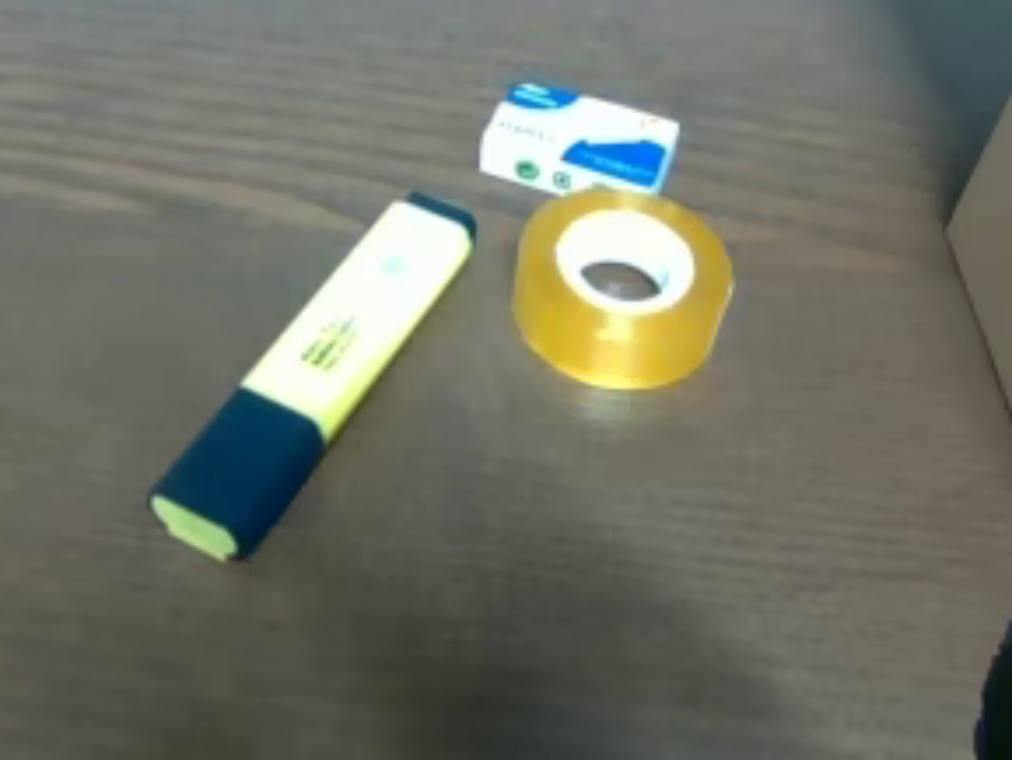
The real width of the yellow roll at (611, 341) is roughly 5.3 cm.
